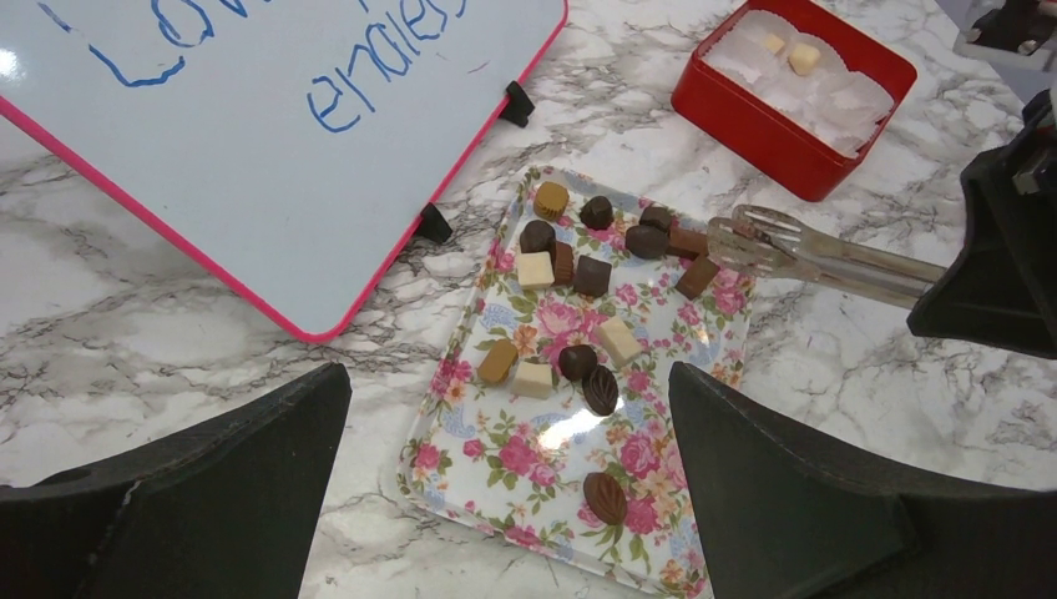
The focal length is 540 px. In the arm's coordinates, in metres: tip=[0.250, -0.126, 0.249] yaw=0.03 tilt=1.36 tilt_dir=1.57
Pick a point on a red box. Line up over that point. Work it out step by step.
Red box: pixel (797, 139)
Going straight down, the gripper lands at: (468, 501)
Gap right in the image ≈ 0.275 m
Gap up in the image ≈ 0.304 m
Image right, in the arm's axes = (cos(yaw), sin(yaw)) = (cos(0.03), sin(0.03)) = (1.000, 0.030)
Image up, in the arm's axes = (-sin(yaw), cos(yaw)) = (-0.030, 1.000)
Move = gap right * image right + gap up * image up = 0.275 * (1.000, 0.030) + 0.304 * (-0.030, 1.000) = (0.266, 0.312) m
Goal = tip + move = (0.250, -0.126) + (0.266, 0.312) = (0.516, 0.186) m
Length of the move = sqrt(0.266^2 + 0.312^2) = 0.410 m
Already lined up (within 0.02 m)? 0.410 >= 0.02, so no
